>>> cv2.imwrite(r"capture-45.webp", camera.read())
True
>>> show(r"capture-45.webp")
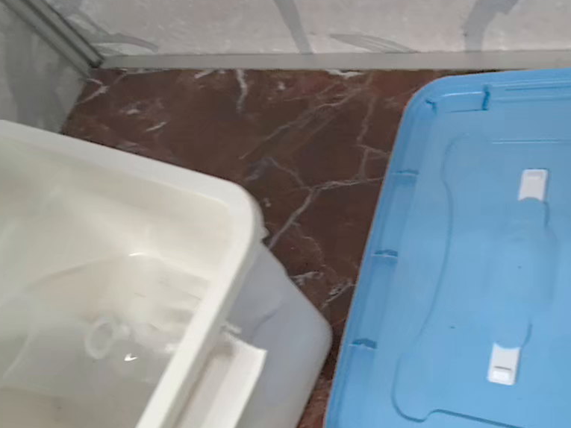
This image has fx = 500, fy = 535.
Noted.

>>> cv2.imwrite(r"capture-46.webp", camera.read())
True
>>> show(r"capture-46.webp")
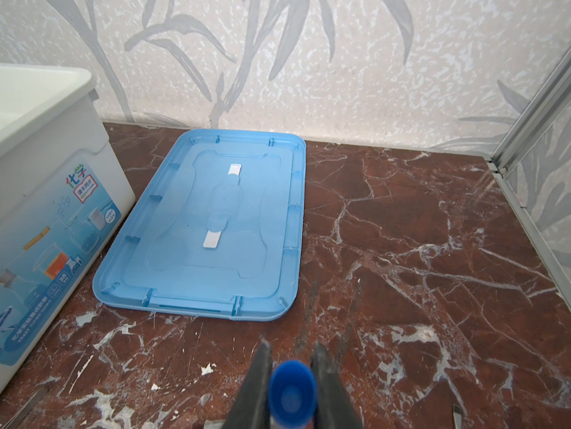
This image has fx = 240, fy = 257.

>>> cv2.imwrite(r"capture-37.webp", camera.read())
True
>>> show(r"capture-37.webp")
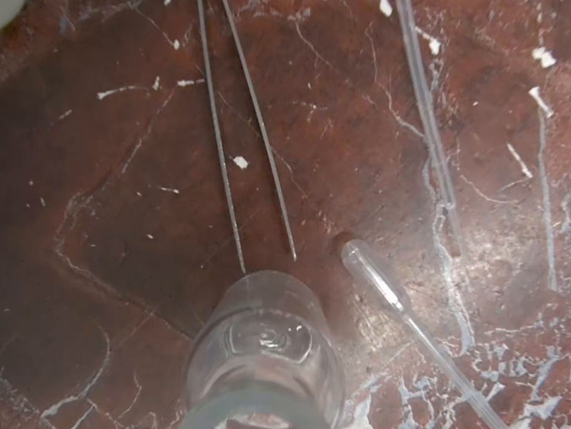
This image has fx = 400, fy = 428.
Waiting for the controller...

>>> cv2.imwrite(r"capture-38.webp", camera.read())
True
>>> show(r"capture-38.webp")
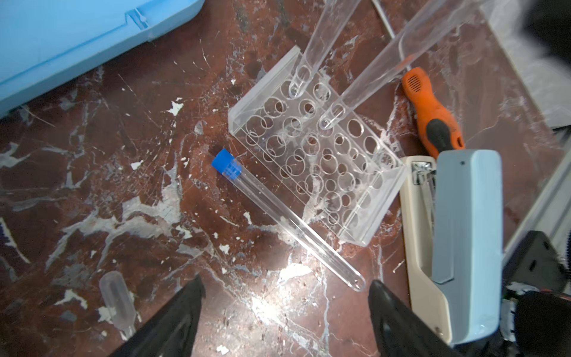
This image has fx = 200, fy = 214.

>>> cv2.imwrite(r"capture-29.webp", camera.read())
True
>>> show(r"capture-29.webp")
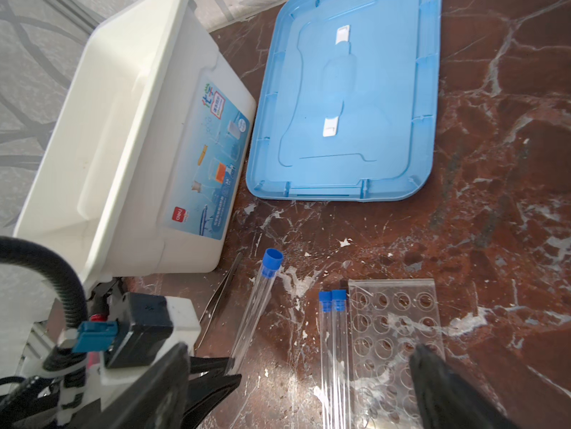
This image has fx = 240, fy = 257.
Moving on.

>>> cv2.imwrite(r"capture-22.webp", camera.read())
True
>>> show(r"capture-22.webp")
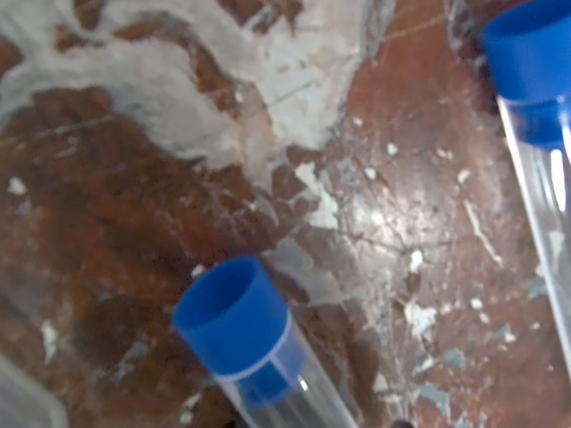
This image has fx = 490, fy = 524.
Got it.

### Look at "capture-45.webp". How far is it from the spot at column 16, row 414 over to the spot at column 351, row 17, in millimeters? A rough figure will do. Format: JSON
{"estimate_mm": 478}

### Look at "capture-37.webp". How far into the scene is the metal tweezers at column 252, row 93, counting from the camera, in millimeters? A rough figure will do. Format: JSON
{"estimate_mm": 144}

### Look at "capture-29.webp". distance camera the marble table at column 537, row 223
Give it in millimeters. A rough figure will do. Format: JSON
{"estimate_mm": 201}

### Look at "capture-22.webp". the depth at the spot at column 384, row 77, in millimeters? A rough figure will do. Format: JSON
{"estimate_mm": 77}

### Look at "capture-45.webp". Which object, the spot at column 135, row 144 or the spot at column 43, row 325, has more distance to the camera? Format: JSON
{"estimate": "spot at column 135, row 144"}

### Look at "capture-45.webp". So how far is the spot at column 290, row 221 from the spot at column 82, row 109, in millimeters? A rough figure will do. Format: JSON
{"estimate_mm": 420}

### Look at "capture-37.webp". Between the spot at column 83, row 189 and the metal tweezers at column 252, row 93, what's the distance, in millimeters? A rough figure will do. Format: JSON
{"estimate_mm": 72}

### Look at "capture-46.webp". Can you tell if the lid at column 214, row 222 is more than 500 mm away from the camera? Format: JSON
{"estimate": false}

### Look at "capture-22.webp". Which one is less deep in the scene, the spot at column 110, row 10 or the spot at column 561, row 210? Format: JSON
{"estimate": "spot at column 110, row 10"}

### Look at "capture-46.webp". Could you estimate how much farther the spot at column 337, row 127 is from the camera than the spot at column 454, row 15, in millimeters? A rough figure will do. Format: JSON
{"estimate_mm": 146}

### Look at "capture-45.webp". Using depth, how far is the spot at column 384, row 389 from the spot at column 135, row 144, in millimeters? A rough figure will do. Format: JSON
{"estimate_mm": 452}

